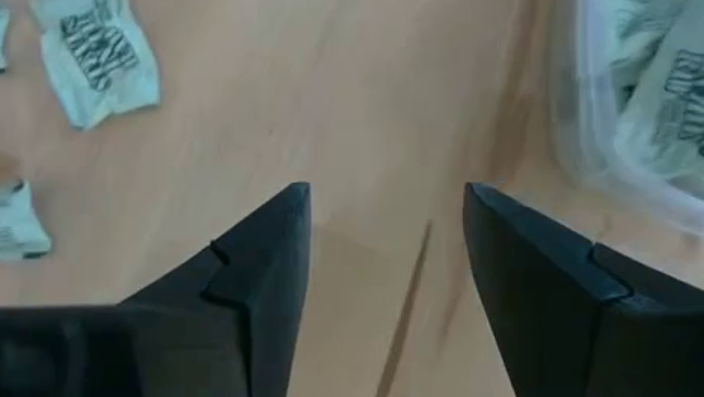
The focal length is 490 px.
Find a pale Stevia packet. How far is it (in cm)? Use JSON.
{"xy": [98, 55], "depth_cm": 16.2}
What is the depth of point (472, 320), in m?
0.151
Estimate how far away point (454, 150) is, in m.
0.163
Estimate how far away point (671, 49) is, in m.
0.133
